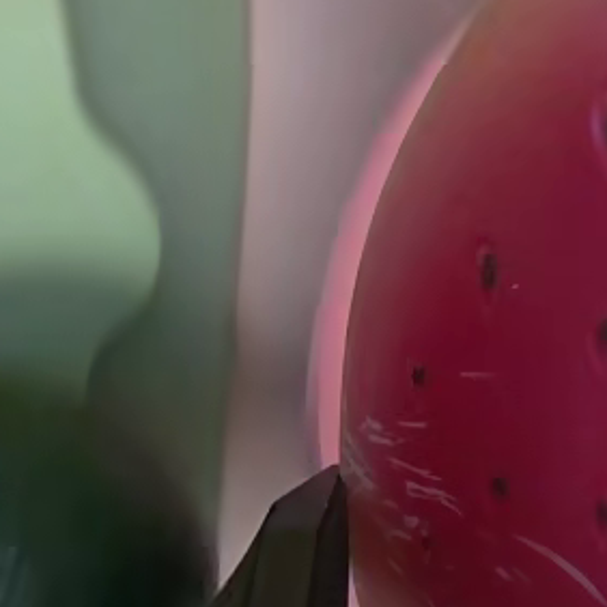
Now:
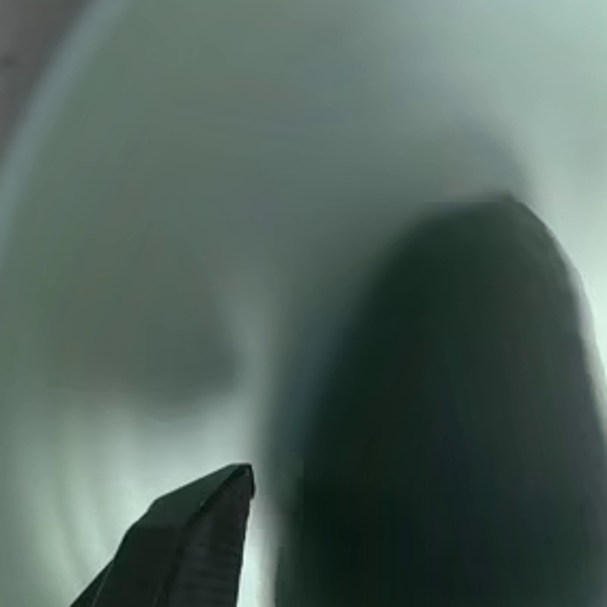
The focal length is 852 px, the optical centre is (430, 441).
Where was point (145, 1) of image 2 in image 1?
out of view
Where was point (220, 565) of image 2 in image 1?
on the gripper
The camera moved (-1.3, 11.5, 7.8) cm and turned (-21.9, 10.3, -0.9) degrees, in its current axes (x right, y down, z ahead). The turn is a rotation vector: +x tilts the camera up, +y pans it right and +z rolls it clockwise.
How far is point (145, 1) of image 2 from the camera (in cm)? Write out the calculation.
Same point in image 1: out of view, so can't triangulate
Depth by eye ≈ 10.8 cm
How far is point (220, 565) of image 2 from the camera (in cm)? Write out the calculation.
Same point in image 1: it moves with the camera, so can't triangulate
Depth by eye ≈ 10.9 cm
